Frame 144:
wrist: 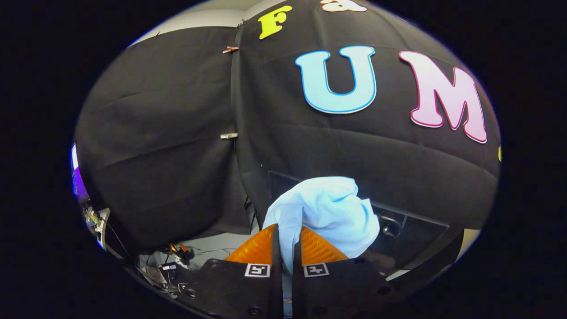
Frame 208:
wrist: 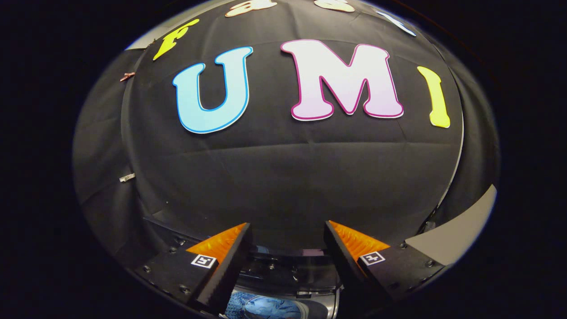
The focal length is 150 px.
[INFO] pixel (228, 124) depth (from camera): 16.3 inches.
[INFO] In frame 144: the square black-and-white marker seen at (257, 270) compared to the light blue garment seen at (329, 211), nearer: The square black-and-white marker.
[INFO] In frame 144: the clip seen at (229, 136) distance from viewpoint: 34.0 inches.
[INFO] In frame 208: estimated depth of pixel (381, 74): 11.9 inches.
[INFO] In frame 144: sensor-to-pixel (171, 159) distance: 25.7 inches.
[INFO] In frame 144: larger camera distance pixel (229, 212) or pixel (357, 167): Pixel (229, 212).
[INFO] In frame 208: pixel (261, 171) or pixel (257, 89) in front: Pixel (257, 89).
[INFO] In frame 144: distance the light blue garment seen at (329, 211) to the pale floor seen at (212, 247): 44.1 inches.
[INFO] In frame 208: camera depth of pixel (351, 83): 13.1 inches.
